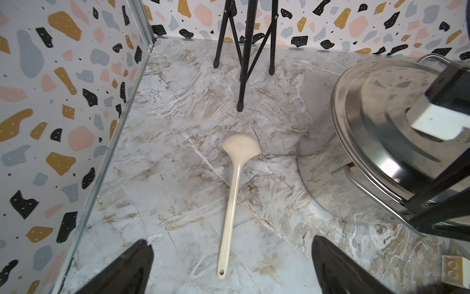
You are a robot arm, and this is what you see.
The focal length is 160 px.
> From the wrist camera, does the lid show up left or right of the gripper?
Should be right.
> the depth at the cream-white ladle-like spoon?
About 35.4 cm.
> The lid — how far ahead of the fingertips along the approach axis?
About 12.1 cm along the axis.
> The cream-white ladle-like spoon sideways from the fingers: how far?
Looks like 1.8 cm to the right.
